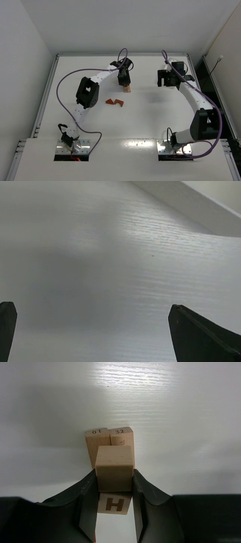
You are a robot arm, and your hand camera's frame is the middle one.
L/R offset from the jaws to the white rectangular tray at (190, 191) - right 2.5 inches
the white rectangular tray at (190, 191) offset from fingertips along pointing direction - 3.1 inches
